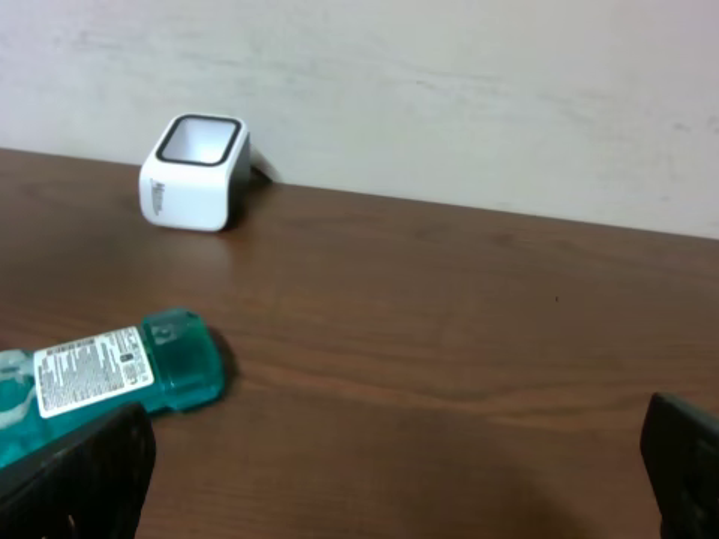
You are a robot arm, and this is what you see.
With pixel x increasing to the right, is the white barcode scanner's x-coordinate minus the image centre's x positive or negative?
Negative.
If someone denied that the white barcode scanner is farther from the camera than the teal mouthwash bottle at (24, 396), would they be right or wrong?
Wrong.
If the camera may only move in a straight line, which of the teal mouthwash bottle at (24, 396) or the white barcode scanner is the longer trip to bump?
The white barcode scanner.
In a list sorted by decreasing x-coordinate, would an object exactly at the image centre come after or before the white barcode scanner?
Before.
